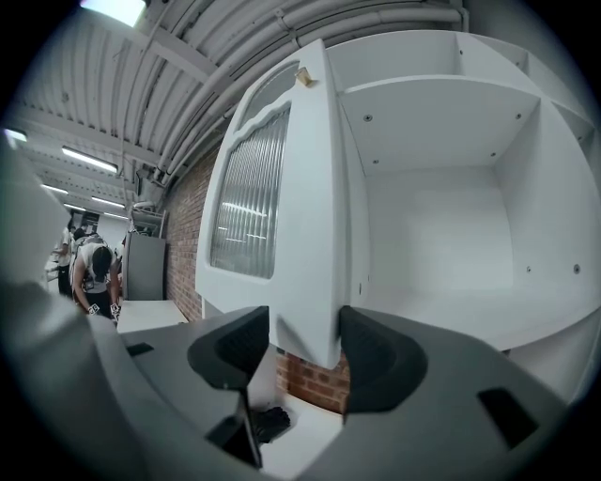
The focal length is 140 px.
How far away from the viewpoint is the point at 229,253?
0.537 feet

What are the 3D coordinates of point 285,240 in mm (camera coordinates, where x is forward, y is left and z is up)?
(113, 14, -2)

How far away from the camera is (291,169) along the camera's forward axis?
12.0 cm

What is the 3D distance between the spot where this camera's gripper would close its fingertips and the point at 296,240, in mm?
51

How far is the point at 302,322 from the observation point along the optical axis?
0.322 ft

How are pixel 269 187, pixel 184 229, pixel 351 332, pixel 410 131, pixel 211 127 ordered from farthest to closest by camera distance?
pixel 184 229 → pixel 211 127 → pixel 410 131 → pixel 269 187 → pixel 351 332

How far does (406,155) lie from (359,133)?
0.132 metres

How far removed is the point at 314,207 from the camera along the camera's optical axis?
0.348 ft

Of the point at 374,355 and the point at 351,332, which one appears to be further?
the point at 351,332

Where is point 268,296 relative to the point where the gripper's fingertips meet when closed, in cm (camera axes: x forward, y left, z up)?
(0.8, 2.3, 0.2)

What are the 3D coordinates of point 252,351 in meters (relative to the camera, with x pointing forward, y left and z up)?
(0.069, 0.031, -0.069)

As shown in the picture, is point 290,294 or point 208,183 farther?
point 208,183

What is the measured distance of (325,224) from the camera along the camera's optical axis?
101 millimetres

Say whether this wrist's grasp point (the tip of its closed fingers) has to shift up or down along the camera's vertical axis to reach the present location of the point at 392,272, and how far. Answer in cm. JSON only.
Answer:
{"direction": "down", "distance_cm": 3.2}

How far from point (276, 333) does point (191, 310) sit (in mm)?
1355

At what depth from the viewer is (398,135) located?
21.3 centimetres

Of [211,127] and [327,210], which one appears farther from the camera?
[211,127]

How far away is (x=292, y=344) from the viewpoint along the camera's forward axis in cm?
9.9

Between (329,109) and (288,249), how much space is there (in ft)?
0.470

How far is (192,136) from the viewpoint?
1069 millimetres

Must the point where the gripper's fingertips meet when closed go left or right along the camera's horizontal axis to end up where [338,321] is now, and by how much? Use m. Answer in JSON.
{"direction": "right", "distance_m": 0.033}

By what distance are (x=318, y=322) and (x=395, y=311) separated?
30.9cm

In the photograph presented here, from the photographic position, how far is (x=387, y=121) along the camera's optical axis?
0.622ft

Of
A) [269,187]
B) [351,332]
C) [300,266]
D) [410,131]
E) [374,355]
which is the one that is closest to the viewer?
[374,355]

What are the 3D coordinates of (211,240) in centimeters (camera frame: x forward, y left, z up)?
(23.6, 16.9, -0.5)

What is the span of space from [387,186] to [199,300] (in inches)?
50.19

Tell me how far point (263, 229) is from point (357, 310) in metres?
0.111
